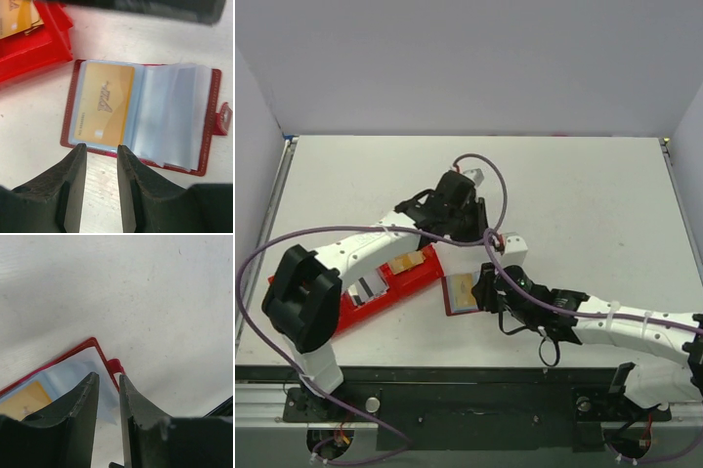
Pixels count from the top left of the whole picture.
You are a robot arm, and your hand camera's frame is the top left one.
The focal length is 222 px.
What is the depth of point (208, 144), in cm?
20.9
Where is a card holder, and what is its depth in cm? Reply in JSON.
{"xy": [173, 117], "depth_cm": 21.2}
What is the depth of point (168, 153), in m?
0.210
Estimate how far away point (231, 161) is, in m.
0.204
